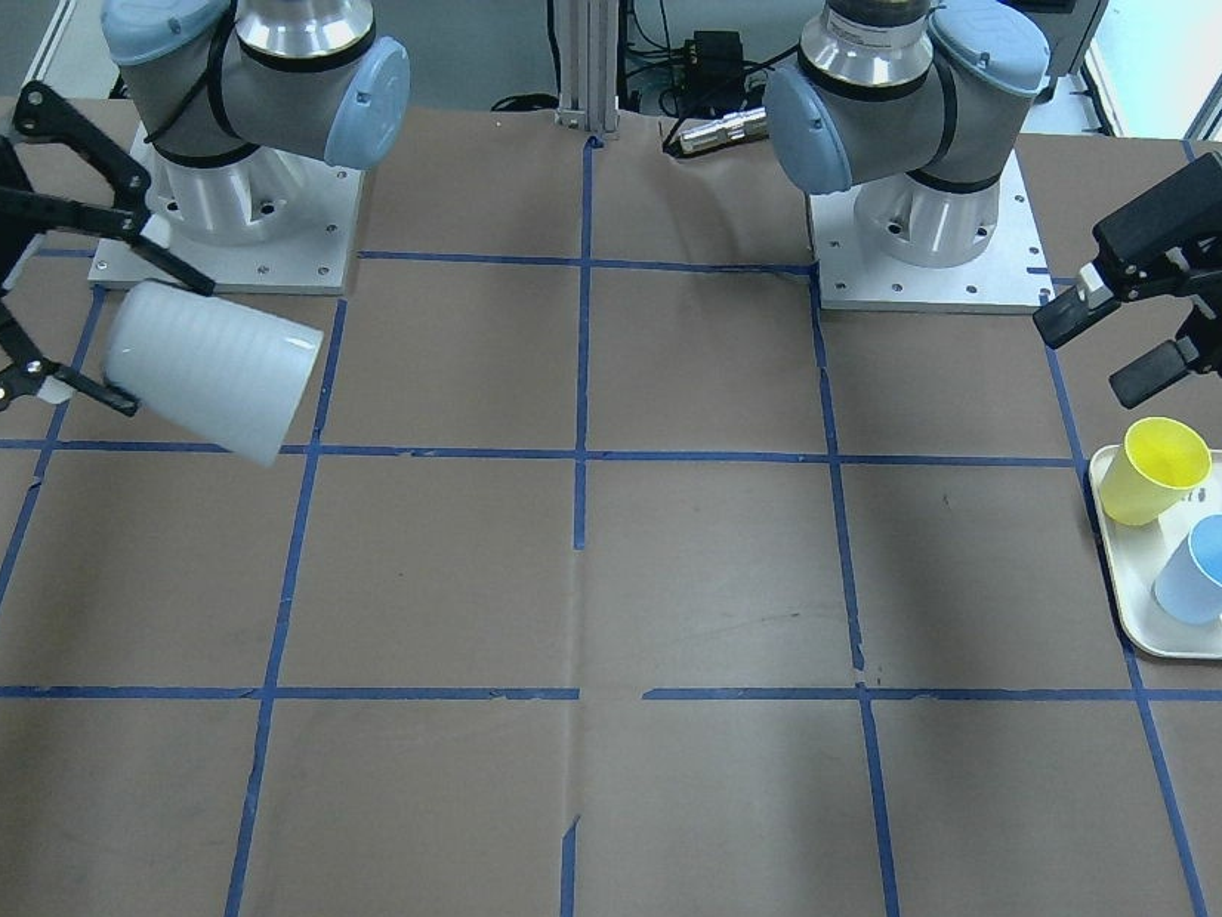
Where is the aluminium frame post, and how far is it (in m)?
(589, 30), 1.092 m
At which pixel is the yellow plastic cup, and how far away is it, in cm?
(1157, 463), 94.6 cm
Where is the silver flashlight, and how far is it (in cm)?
(733, 126), 118.0 cm
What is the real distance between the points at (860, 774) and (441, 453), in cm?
47.2
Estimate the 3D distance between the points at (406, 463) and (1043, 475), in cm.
60.3
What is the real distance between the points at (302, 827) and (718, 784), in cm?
32.3
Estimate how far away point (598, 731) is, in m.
0.833
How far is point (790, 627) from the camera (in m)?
0.895
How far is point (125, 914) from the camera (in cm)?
74.8
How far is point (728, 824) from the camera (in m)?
0.805
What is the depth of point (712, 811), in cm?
80.7
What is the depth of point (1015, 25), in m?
0.944
